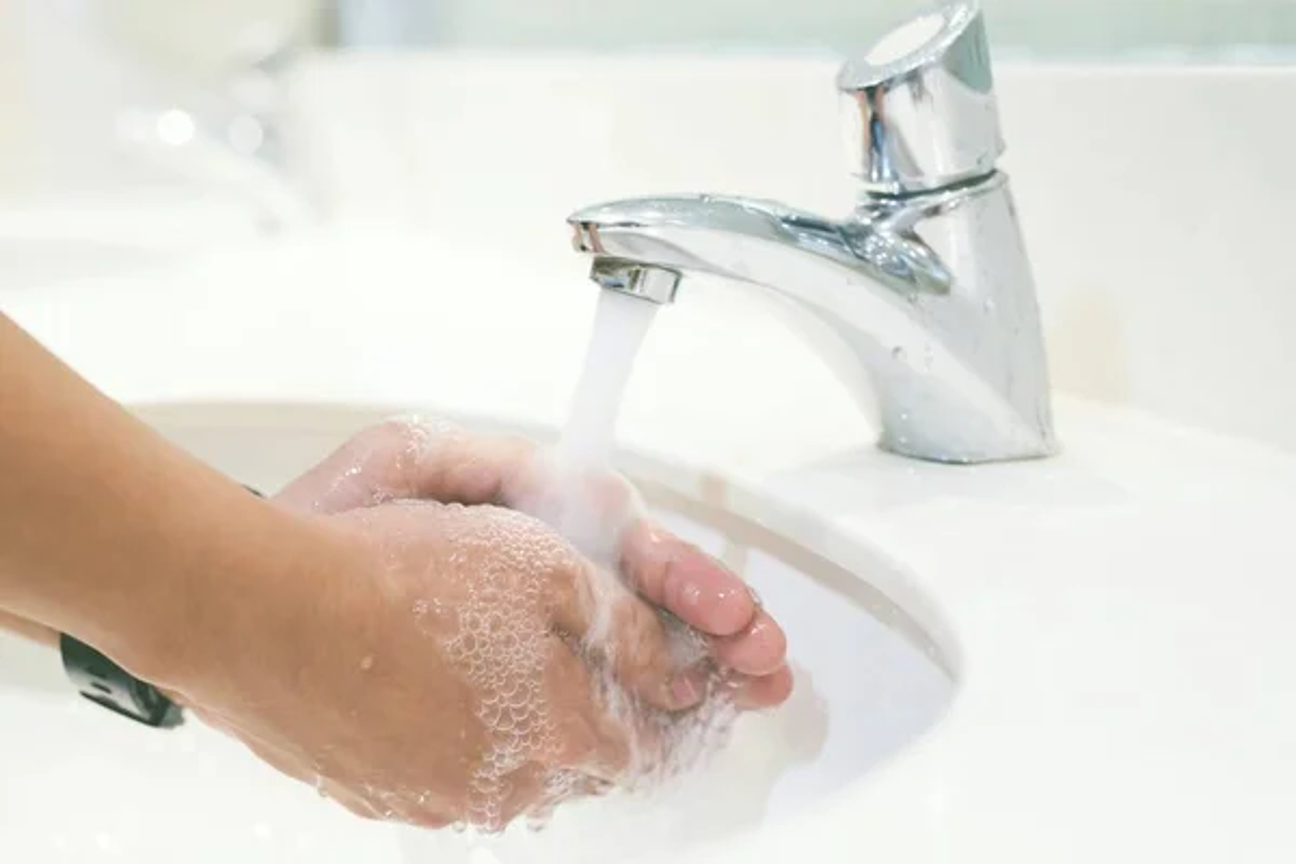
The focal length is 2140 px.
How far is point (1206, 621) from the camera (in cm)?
52.0
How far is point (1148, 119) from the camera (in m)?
0.66
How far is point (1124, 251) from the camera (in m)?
0.67
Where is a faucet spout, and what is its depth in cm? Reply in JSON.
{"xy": [871, 303], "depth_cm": 60.6}
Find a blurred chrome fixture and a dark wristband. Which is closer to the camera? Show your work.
Blurred chrome fixture: at (230, 135), depth ≈ 116.5 cm
Dark wristband: at (117, 683), depth ≈ 60.3 cm
Depths: 60.3 < 116.5
Closer: dark wristband
